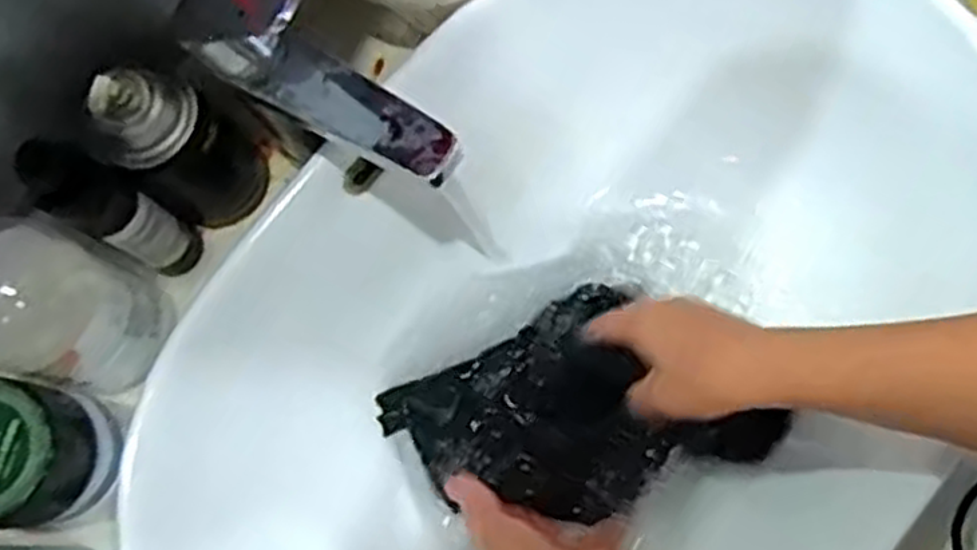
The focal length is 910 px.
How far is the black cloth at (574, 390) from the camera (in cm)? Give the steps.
Edges: (376, 401), (791, 419)
Actual size ≈ 26.6 cm
Size in pixels = √((791 - 376)² + (419 - 401)²) = 415 px
Depth = focal length × actual size / size in pixels = 910 × 26.6 / 415 = 58.3 cm
